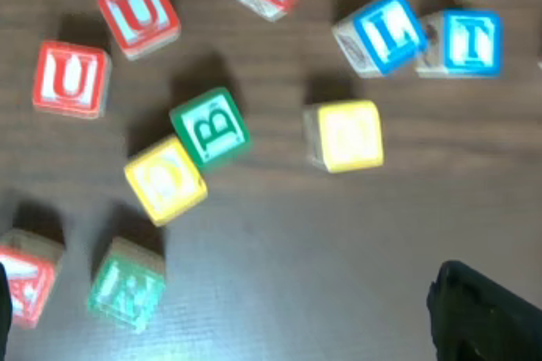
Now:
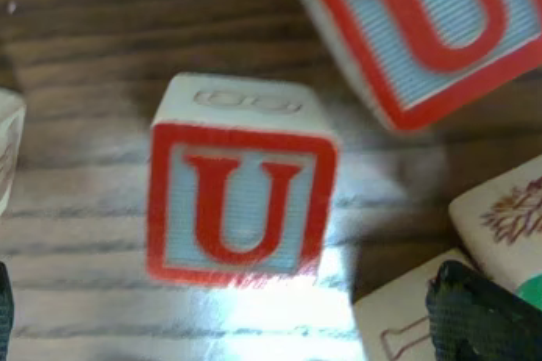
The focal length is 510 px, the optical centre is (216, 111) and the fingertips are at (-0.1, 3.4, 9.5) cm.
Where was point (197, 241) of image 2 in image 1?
[53, 89]
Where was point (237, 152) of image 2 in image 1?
[70, 52]
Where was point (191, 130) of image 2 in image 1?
[55, 43]
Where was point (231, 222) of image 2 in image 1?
[67, 81]
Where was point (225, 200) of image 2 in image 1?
[65, 72]
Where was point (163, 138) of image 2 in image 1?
[45, 47]
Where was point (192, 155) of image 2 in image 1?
[54, 53]
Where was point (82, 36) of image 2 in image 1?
[19, 29]
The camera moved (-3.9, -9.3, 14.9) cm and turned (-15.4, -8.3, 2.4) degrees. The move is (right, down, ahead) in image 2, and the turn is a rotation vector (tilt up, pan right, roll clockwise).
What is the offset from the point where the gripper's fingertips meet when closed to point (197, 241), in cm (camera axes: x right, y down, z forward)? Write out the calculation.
In image 1: (53, 89)
Lens distortion: small
Corrected for the turn = (53, 89) rotated by (15.4, 8.3, -2.4) degrees = (122, -45)
Disparity in y = -45 - 241 = -286 px
Pixels from centre = -45 - 111 = -156 px
Depth = (focal length * move down - pixels from centre * move ahead) / disparity = (510 * (-9.3) - (-156) * 14.9) / (-286) = (-4743 - (-2324.4)) / (-286) = -2418.6 / (-286) = 8.5 cm
Right of the camera = (x - centre x) * depth / focal length = (197 - 216) * 8.5 / 510 = -0.3 cm
Down from the camera = (y - centre y) * depth / focal length = (241 - 111) * 8.5 / 510 = 2.2 cm
Offset = (right, down, depth) - fingertips = (-0.3, 2.2, 8.5) - (-0.1, 3.4, 9.5) = (-0.2, -1.2, -1.0) cm
Between the fingers? maybe
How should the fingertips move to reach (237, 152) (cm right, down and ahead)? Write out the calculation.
In image 1: (70, 52)
Lens distortion: small
Corrected for the turn = (70, 52) rotated by (15.4, 8.3, -2.4) degrees = (135, -86)
Disparity in y = -86 - 152 = -238 px
Pixels from centre = -86 - 111 = -197 px
Depth = (focal length * move down - pixels from centre * move ahead) / disparity = (510 * (-9.3) - (-197) * 14.9) / (-238) = (-4743 - (-2935.3)) / (-238) = -1807.7 / (-238) = 7.6 cm
Right of the camera = (x - centre x) * depth / focal length = (237 - 216) * 7.6 / 510 = 0.3 cm
Down from the camera = (y - centre y) * depth / focal length = (152 - 111) * 7.6 / 510 = 0.6 cm
Offset = (right, down, depth) - fingertips = (0.3, 0.6, 7.6) - (-0.1, 3.4, 9.5) = (0.4, -2.8, -1.9) cm
Between the fingers? no
